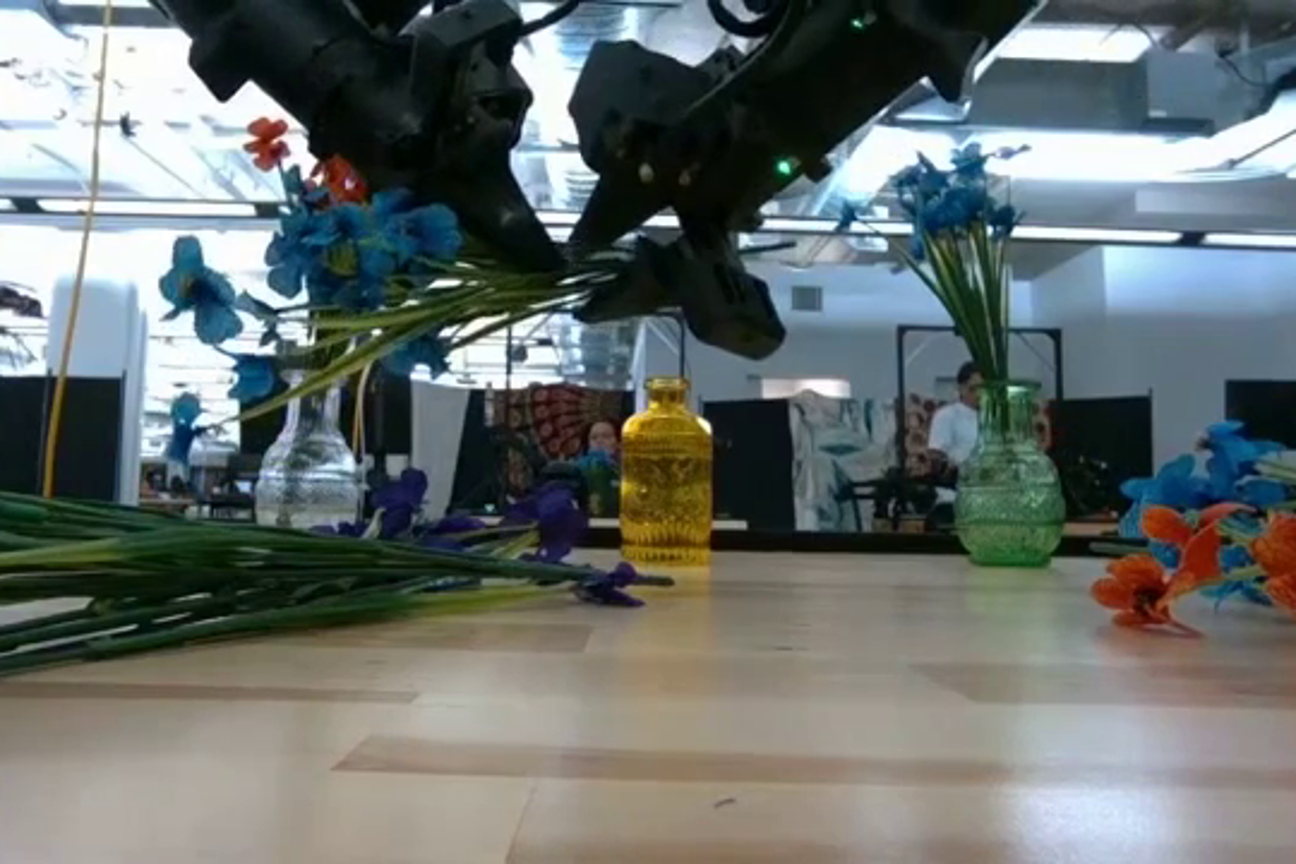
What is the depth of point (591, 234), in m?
0.439
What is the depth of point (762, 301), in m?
0.353
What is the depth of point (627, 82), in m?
0.322
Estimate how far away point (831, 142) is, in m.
0.347
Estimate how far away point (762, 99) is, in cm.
33.5
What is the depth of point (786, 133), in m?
0.338
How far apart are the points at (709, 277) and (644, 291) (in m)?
0.070
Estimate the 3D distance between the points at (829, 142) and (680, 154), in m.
0.079
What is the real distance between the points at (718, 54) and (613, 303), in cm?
12.7
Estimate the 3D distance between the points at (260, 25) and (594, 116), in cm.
19.3
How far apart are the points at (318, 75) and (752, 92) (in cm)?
21.1
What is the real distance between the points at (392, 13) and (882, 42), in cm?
25.8
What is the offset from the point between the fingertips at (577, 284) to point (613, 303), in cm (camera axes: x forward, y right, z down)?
-3.2, 2.1, 1.6
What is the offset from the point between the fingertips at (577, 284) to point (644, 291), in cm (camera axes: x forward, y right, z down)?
-3.8, 3.7, 1.1
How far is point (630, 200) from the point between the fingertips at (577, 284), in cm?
5.4
